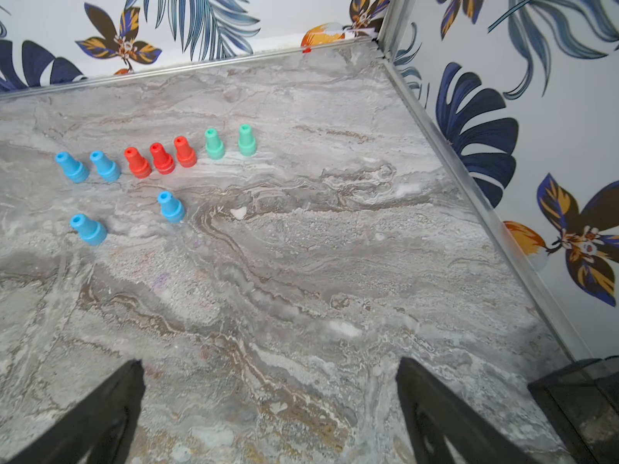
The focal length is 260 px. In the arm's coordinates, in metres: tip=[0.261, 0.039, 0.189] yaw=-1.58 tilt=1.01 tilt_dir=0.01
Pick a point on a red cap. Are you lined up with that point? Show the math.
Red cap: at (164, 163)
Spot straight below the gripper: (278, 388)
Offset right in the picture ≈ -0.157 m
Offset up in the picture ≈ 0.251 m
Picture right, in the arm's axes = (cos(yaw), sin(yaw)) = (cos(-1.58), sin(-1.58)) = (-0.009, -1.000)
Picture up, in the arm's axes = (-sin(yaw), cos(yaw)) = (1.000, -0.009)
Move = offset right · picture right + offset up · picture up = -0.157 · (-0.009, -1.000) + 0.251 · (1.000, -0.009) = (0.252, 0.155) m
New position = tip + move = (0.261, 0.039) + (0.252, 0.155) = (0.513, 0.194) m
Distance to move = √(0.252² + 0.155²) = 0.296 m
Lined up (within 0.02 m)? 0.296 ≥ 0.02, so no
